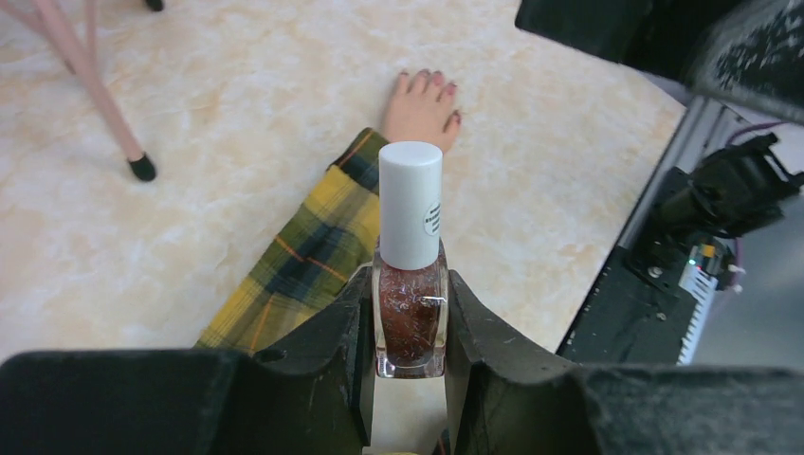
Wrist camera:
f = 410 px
Hey, how wide's the white cap at pixel column 409, row 158? About 15 mm.
Can I get the width of the nail polish bottle? Close to 20 mm.
Sanity check: how long is the white cap at pixel column 409, row 158 really? Roughly 33 mm at its longest.
How far off is the white cap at pixel column 409, row 158 from whoever took this picture? Roughly 95 mm.
Can you tell me which is farther away, the nail polish bottle or the yellow-black plaid sleeve? That would be the yellow-black plaid sleeve.
